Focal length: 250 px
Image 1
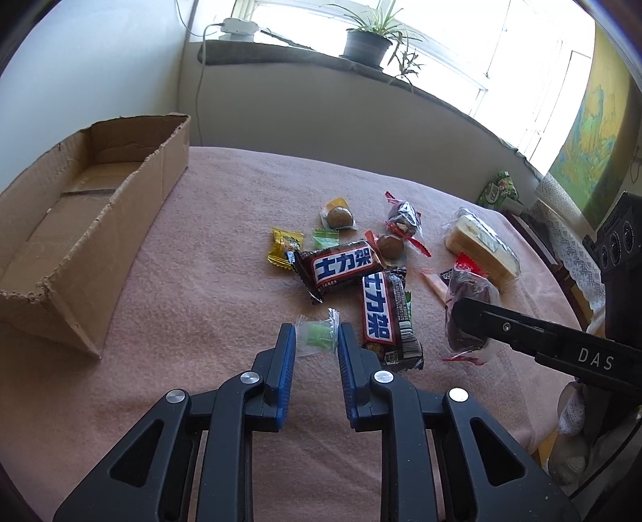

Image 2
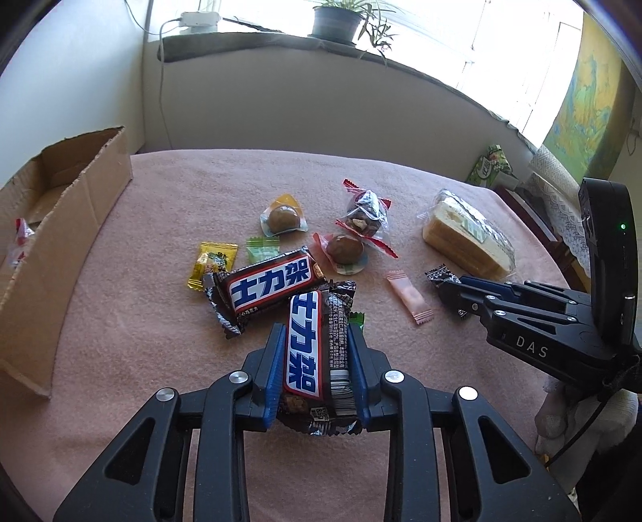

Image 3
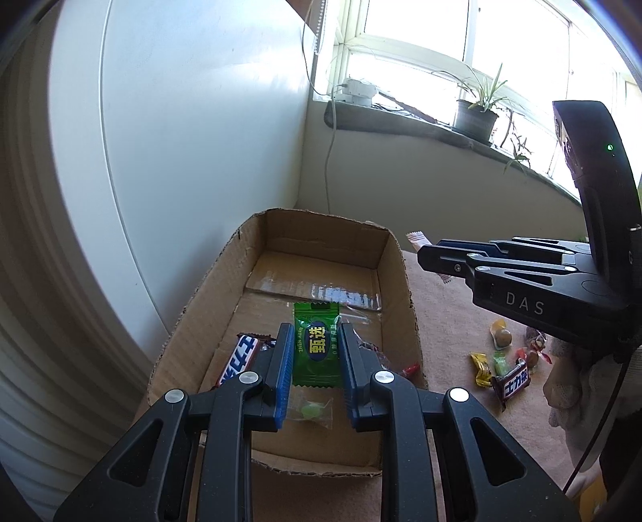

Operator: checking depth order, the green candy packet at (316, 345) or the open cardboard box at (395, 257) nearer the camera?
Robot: The green candy packet
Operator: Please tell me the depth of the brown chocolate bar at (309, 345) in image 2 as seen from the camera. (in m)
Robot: Approx. 0.104 m
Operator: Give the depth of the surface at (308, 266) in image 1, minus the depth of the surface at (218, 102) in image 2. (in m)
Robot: -0.337 m
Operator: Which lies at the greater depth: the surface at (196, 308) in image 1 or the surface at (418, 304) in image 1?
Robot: The surface at (418, 304) in image 1
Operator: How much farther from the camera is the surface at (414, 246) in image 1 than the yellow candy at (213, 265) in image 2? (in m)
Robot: 0.087 m
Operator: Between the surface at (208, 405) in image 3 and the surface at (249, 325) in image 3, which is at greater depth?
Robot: The surface at (249, 325) in image 3
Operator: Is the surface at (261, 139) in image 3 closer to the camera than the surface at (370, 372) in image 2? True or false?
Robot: False
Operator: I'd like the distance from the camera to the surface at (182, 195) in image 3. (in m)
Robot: Approx. 0.191 m
